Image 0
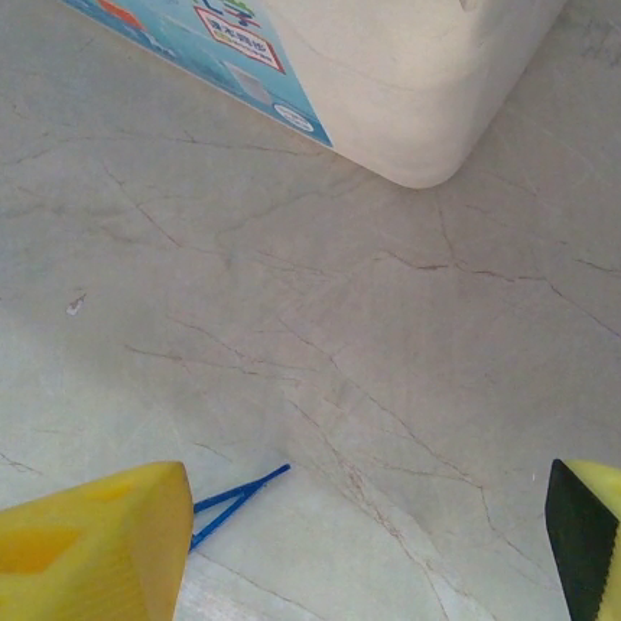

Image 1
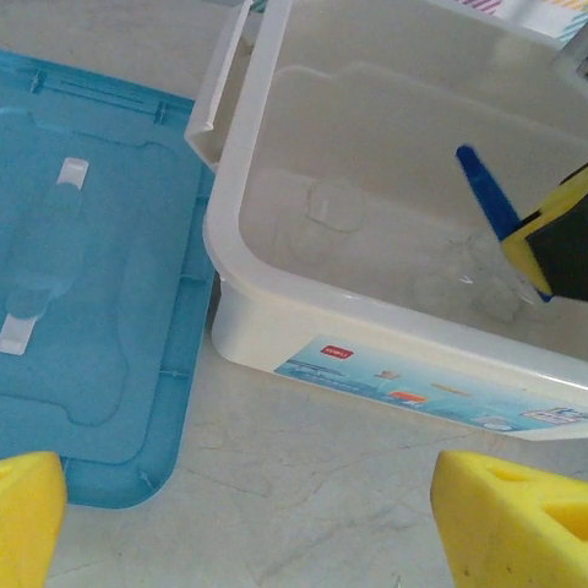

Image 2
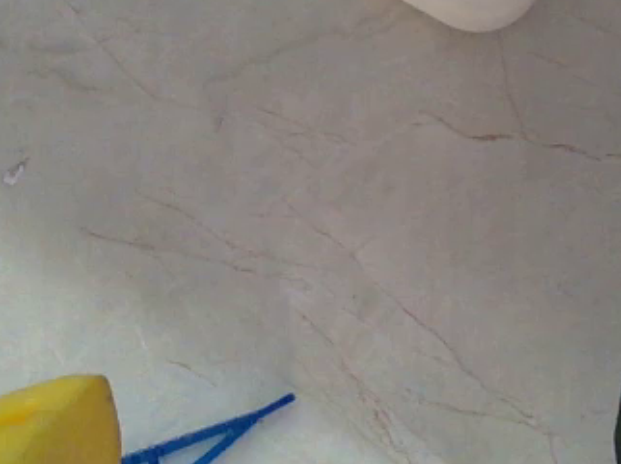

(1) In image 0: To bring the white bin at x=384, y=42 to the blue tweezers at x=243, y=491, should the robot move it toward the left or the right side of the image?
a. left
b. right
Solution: a.
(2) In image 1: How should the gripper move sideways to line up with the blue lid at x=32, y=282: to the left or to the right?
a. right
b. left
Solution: b.
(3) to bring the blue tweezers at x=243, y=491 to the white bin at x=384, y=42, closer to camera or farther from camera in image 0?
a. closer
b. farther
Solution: a.
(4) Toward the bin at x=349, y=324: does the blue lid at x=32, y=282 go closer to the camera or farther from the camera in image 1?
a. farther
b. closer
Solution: b.
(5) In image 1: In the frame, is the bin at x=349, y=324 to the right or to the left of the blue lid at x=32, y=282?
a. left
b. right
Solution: b.
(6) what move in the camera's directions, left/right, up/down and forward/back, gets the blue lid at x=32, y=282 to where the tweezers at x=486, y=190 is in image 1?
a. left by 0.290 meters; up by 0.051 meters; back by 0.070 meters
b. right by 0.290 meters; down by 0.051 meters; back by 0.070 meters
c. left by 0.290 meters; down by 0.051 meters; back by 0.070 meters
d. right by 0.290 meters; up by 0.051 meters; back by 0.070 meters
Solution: d.
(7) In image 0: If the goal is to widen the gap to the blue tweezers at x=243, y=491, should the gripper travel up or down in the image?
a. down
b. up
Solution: b.
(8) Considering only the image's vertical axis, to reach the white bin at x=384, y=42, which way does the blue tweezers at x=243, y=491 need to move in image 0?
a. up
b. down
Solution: a.
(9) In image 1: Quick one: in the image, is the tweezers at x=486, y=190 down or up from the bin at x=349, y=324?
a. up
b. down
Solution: a.
